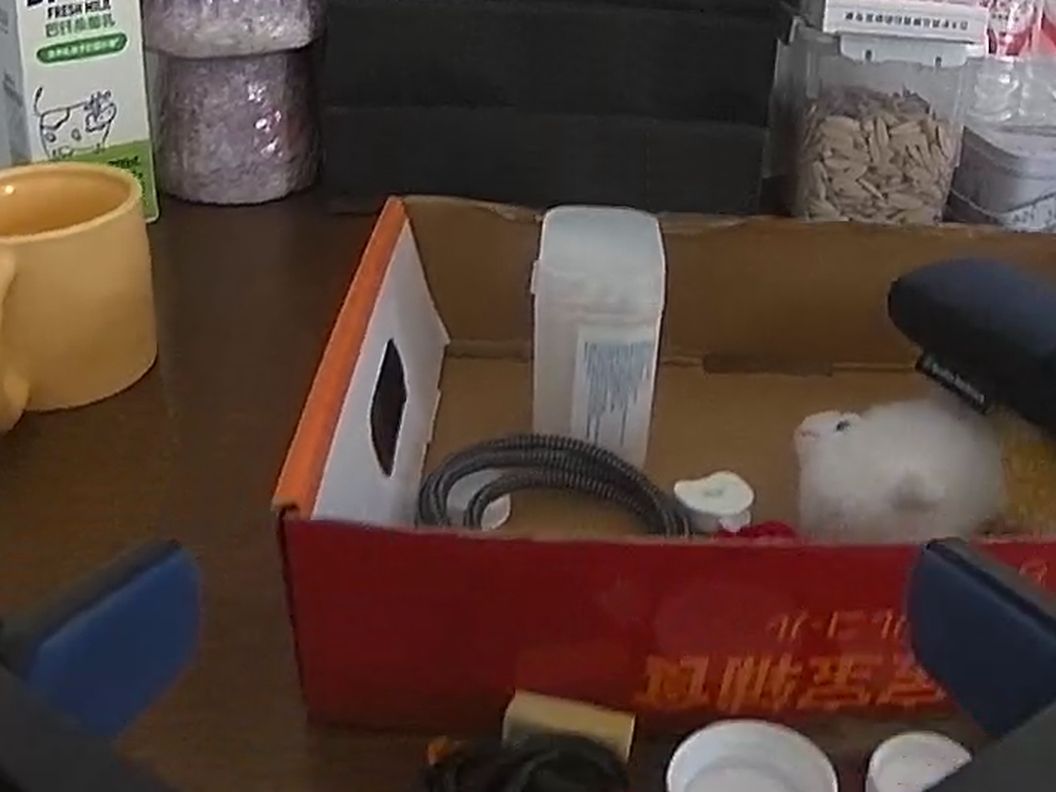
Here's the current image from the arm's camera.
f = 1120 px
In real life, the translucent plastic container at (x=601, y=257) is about 8 cm long.
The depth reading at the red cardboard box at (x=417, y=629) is 26 cm.
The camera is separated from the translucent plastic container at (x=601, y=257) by 38 cm.
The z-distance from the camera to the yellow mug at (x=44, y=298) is 40 cm.
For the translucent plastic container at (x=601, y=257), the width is 4 cm.
